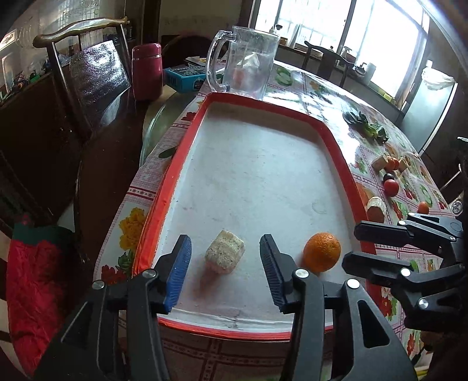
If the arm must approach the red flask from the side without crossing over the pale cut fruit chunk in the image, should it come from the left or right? left
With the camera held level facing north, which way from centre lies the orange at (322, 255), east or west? east
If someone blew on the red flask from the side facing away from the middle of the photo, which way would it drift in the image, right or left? right
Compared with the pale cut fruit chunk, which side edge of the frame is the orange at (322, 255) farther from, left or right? left
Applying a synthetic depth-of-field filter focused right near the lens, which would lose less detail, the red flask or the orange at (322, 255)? the orange
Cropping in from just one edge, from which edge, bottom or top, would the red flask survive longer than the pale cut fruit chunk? bottom
